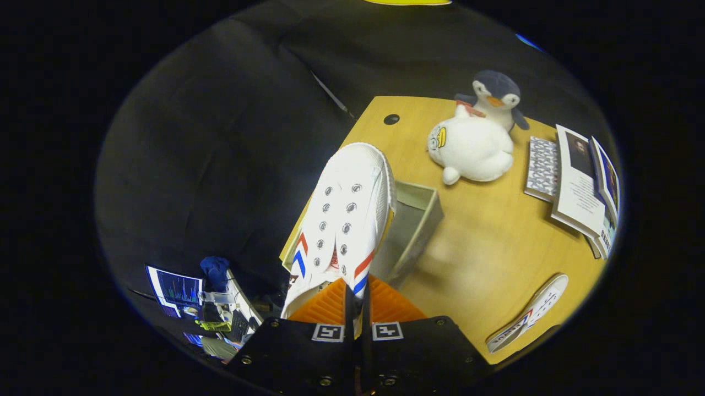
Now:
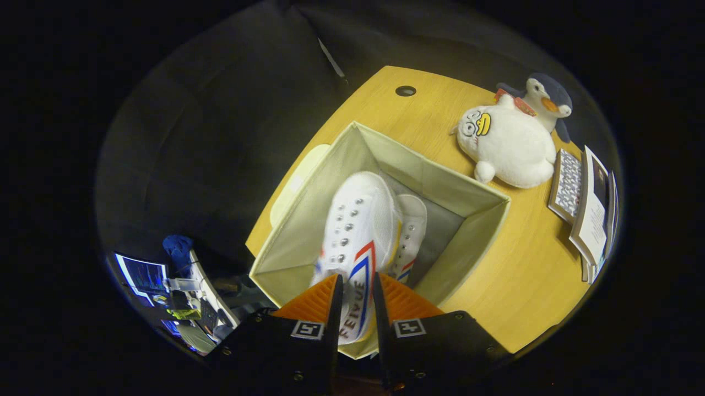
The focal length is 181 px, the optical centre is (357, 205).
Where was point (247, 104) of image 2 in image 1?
[267, 144]
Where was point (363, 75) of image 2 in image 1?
[361, 107]
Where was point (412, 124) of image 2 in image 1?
[396, 148]
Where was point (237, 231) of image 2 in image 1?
[270, 253]
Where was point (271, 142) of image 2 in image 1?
[293, 174]
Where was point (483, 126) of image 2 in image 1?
[441, 139]
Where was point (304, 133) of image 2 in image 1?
[321, 164]
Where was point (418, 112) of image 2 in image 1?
[402, 137]
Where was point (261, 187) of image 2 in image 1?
[289, 214]
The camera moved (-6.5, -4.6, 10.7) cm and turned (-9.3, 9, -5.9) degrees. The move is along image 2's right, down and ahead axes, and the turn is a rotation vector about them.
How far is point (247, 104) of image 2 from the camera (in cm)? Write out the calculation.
In image 1: (267, 144)
Lens distortion: too large to triangulate
Estimated depth ≈ 49.6 cm
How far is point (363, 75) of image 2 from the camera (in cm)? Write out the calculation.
In image 1: (361, 107)
Lens distortion: too large to triangulate
Estimated depth ≈ 62.5 cm
